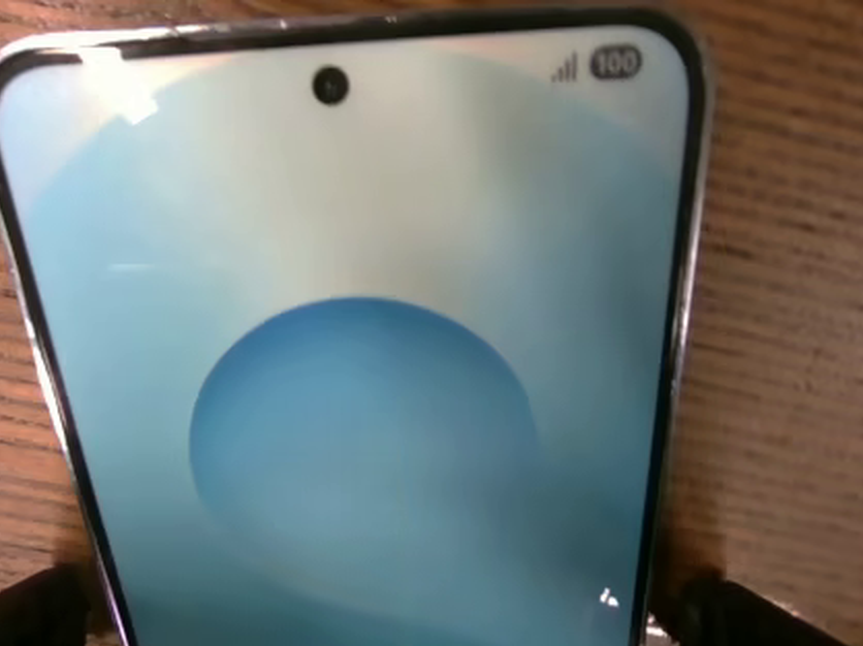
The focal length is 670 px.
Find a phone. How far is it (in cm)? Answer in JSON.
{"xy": [352, 213], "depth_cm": 6.8}
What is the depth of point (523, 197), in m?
0.070
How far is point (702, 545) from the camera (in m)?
0.093
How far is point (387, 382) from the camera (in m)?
0.075
